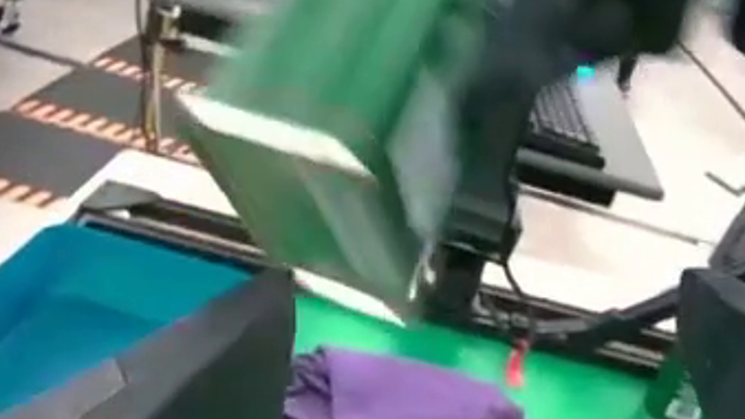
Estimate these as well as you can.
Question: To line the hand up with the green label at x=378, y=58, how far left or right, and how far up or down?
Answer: 17 millimetres to the left, 35 millimetres up

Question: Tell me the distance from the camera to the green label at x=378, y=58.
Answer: ~105 millimetres

